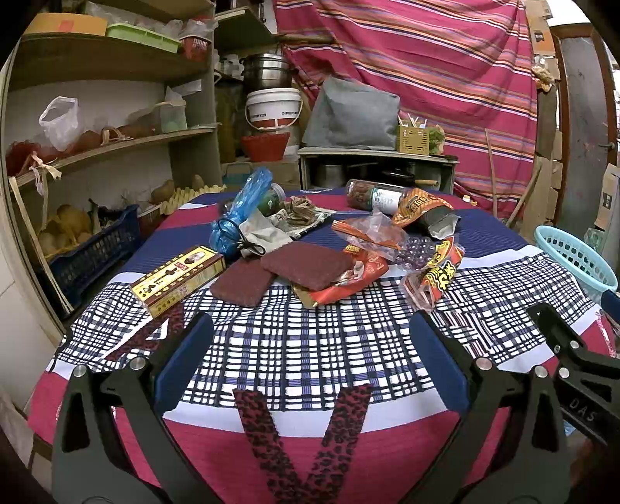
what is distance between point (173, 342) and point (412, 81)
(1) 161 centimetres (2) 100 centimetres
1
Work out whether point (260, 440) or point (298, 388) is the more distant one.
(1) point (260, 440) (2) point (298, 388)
2
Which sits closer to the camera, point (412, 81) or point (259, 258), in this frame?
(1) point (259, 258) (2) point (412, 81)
1
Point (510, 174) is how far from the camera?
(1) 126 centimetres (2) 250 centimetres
1
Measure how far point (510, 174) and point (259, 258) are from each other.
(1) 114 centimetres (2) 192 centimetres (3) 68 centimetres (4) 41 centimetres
2
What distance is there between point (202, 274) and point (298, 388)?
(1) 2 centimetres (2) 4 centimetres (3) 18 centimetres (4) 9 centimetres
3
